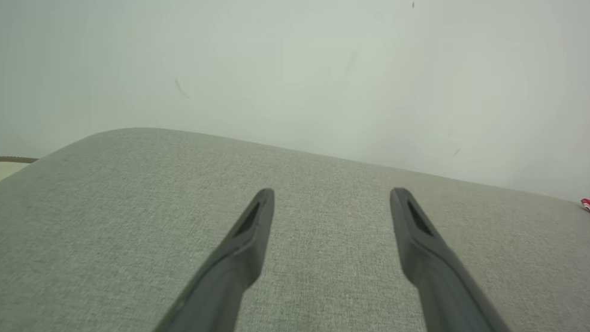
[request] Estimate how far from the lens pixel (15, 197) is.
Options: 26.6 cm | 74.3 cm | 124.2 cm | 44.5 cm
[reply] 26.6 cm
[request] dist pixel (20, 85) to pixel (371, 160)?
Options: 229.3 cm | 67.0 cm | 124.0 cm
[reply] 67.0 cm
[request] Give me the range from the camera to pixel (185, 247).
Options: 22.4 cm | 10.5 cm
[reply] 22.4 cm
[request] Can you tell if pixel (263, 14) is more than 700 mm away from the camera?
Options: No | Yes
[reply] No
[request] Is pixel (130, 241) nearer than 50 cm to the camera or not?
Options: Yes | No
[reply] Yes
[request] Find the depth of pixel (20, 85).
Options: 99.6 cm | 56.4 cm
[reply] 56.4 cm
